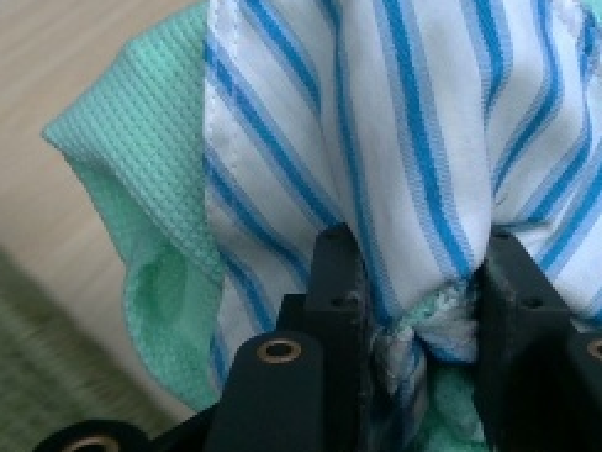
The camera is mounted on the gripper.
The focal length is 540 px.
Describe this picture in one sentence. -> Two black gripper jaws are pinching bunched-up fabric, with a blue-and-white striped cloth and a mint-green textured cloth above a pale wood-look surface.
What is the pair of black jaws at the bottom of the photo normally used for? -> Gripping and holding objects
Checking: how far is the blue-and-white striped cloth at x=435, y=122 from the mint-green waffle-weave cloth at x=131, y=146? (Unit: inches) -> Approx. 2.6 in
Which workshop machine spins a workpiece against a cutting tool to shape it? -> A lathe
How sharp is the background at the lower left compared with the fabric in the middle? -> The background is blurrier than the fabric.
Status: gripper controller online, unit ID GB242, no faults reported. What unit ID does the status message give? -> GB242
